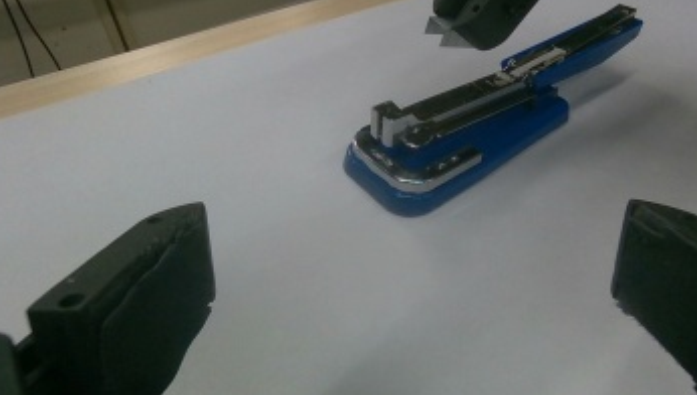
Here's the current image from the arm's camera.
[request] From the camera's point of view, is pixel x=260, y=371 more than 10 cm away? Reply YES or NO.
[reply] YES
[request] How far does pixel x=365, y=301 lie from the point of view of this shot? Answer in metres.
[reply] 0.17 m
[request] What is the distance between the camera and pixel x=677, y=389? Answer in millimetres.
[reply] 139 mm
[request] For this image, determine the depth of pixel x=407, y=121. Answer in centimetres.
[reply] 20 cm
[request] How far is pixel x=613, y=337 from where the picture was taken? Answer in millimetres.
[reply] 153 mm
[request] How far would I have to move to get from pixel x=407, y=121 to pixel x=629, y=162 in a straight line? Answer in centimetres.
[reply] 13 cm
